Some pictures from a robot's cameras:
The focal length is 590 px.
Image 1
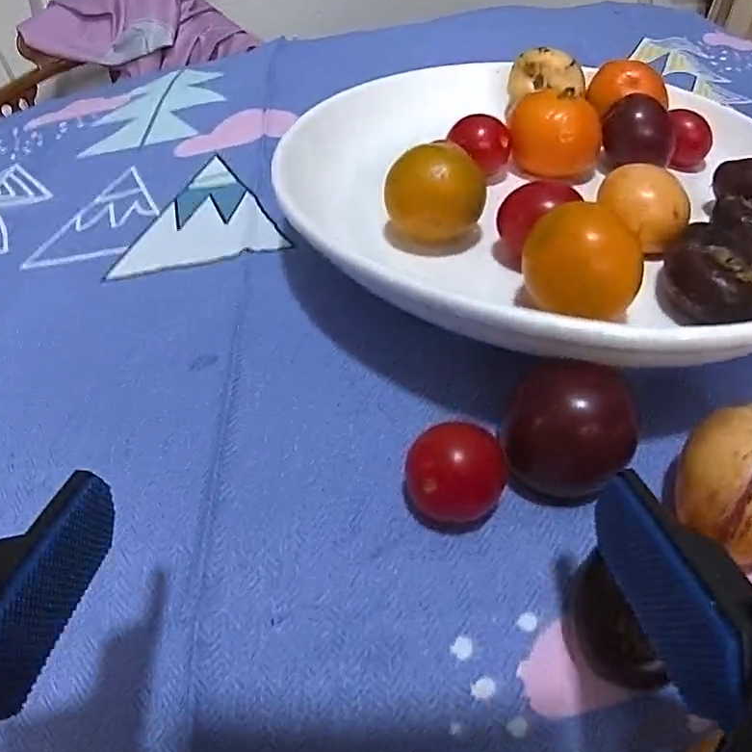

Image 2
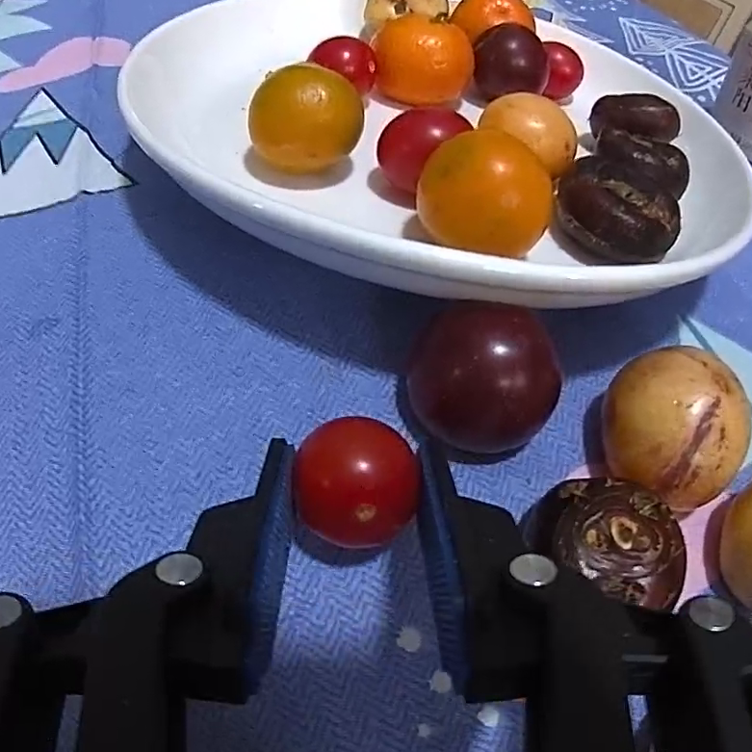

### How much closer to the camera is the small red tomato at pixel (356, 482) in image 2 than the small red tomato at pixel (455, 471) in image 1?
3.2 centimeters

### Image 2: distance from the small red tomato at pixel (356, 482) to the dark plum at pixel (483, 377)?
4.1 centimeters

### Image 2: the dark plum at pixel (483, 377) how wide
3.9 centimeters

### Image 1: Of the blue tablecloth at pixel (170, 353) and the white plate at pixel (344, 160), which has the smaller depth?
the blue tablecloth

